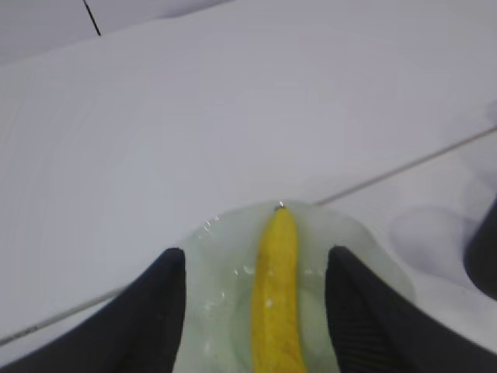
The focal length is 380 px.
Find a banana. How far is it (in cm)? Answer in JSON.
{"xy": [275, 311], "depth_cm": 32.1}
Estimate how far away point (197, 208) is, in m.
0.456
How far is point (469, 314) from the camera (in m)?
0.342
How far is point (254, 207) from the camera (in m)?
0.382
